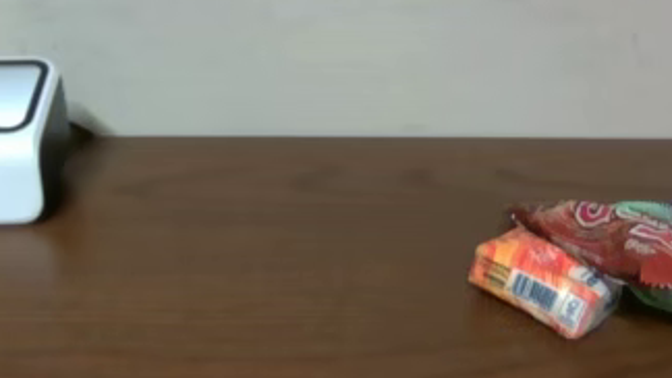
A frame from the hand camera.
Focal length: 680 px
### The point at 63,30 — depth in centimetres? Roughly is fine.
~58 cm

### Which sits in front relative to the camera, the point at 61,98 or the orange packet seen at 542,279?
The orange packet seen at 542,279

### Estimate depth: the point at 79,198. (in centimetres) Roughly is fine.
~51 cm

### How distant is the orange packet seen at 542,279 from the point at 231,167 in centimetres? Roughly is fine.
~28 cm

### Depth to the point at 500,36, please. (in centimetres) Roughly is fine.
~60 cm

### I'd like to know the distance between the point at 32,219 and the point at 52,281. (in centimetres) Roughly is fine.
~8 cm

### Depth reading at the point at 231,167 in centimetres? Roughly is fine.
~57 cm

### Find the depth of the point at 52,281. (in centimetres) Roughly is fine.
~41 cm

